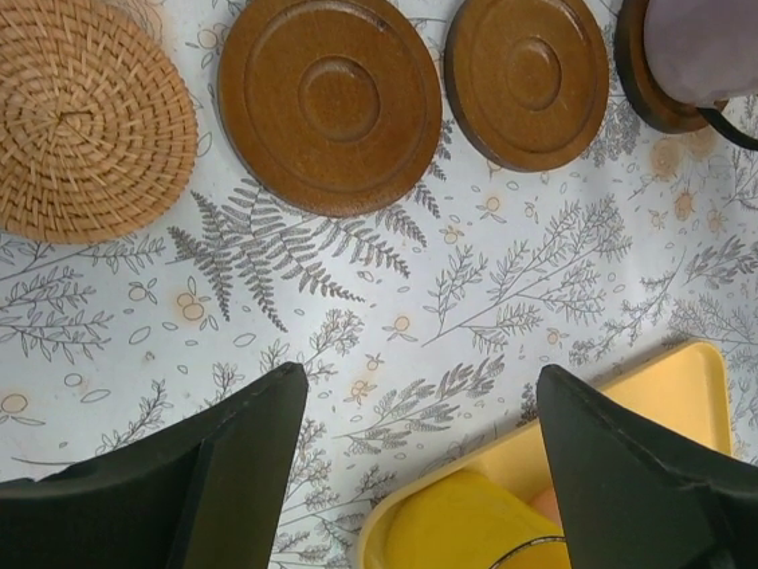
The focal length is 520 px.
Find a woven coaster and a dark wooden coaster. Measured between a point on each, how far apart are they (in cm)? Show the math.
Woven coaster: at (99, 120), depth ≈ 20.9 cm
Dark wooden coaster: at (329, 89), depth ≈ 24.9 cm
Gap across the image ≈ 9.0 cm
Depth gap = 24.9 - 20.9 = 4.0 cm
Distance = √(gap across the image² + depth gap²) = √(9.0² + 4.0²) = 9.8 cm
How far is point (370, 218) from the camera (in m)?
0.273
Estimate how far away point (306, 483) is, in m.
0.276
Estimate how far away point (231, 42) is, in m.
0.224
